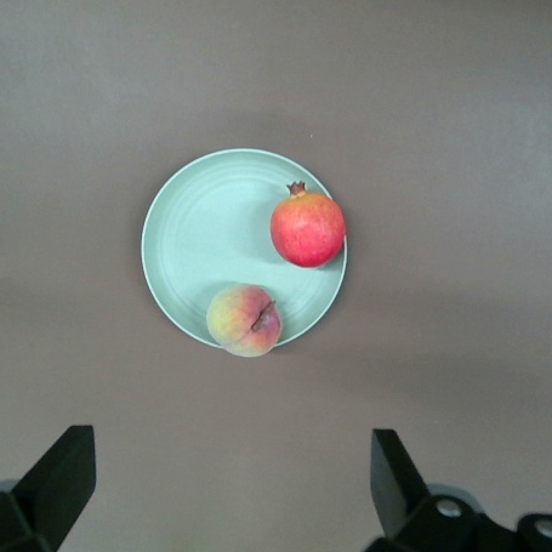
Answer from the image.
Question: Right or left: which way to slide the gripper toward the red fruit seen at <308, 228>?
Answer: Right.

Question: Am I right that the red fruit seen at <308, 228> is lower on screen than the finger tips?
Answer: No.

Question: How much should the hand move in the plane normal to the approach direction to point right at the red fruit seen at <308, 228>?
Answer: Right by 52 millimetres and up by 63 millimetres.

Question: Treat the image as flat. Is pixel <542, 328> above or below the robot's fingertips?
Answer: Above.

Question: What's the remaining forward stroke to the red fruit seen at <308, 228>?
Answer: 301 millimetres.

